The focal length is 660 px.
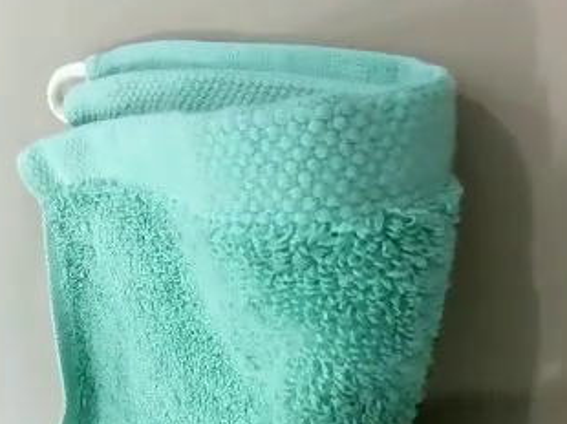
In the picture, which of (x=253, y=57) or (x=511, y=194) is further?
(x=253, y=57)

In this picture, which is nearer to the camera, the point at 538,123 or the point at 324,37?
the point at 538,123

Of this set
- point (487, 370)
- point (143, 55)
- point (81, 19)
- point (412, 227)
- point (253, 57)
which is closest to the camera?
point (412, 227)

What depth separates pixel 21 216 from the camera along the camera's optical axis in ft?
1.013

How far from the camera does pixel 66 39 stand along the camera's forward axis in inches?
9.35

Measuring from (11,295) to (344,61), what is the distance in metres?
0.276

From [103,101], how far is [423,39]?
0.103m

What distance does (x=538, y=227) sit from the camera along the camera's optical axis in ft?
0.385

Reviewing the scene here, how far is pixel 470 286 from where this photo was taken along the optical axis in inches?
5.18

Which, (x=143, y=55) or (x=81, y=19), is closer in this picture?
(x=143, y=55)

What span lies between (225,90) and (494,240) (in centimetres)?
7.4

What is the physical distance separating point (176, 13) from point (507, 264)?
0.385 feet

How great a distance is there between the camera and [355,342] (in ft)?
0.361

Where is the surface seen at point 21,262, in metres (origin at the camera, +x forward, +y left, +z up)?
(0.322, 0.136, -0.022)

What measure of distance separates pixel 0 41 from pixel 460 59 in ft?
0.794

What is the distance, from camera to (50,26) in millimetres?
247

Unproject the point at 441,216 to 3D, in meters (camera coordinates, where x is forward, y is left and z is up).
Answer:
(0.108, -0.026, 0.000)

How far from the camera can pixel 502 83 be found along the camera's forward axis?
0.117 metres

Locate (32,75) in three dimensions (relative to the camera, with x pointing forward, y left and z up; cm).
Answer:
(26.7, 10.7, 6.1)

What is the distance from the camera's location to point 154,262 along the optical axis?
0.592 ft

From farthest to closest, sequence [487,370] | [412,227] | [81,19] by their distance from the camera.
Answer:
[81,19] > [487,370] > [412,227]

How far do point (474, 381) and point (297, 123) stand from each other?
7.0 cm

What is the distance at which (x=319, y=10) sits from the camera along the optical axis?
0.146 meters
